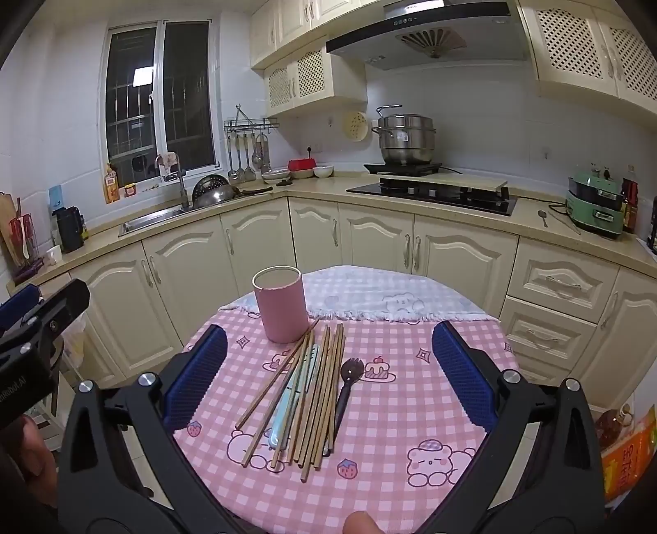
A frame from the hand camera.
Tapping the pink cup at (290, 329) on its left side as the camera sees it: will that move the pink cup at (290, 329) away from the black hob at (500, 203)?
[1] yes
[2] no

[2]

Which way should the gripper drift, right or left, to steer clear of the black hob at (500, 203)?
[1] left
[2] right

[1]

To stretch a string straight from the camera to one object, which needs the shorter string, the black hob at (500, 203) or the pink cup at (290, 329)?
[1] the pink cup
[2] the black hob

[1]

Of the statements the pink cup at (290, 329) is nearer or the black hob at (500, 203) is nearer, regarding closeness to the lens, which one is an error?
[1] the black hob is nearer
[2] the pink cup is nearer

[1]

